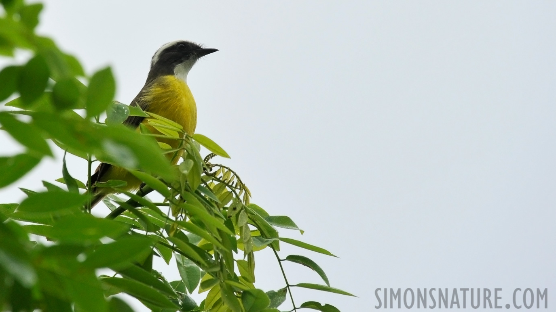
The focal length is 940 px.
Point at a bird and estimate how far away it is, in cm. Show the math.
Position in the image: (159, 102)
Edges: (91, 207), (194, 43)
Size in pixels = √((194 − 91)² + (207 − 43)²) = 194 px
Real size ≈ 12.8 cm
Depth = focal length × real size ÷ size in pixels = 940 × 12.8 ÷ 194 = 62.0 cm
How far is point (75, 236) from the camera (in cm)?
28.6
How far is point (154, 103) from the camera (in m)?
0.613
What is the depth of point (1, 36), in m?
0.279
